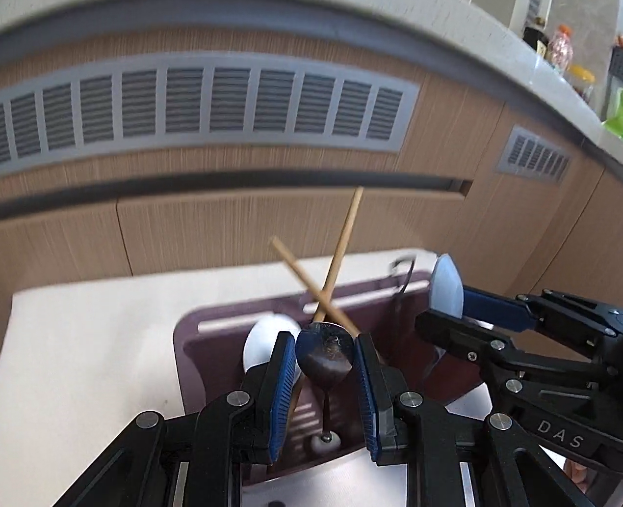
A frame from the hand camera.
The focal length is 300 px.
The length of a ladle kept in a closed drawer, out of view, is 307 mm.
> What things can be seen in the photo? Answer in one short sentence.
There are black gripper jaws, a dark maroon container with utensils and wooden sticks in it, pale surfaces, wood-look panels with vents, and some bottles.
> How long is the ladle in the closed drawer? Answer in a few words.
307 mm
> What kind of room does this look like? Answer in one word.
Kitchen
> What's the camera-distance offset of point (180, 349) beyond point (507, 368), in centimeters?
approximately 3.5 cm
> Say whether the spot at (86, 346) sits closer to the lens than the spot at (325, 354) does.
no
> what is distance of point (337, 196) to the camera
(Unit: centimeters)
approximately 32.3 cm
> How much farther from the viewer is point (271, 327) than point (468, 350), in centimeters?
approximately 3.2 cm
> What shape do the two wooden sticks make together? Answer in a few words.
A cross, like an X
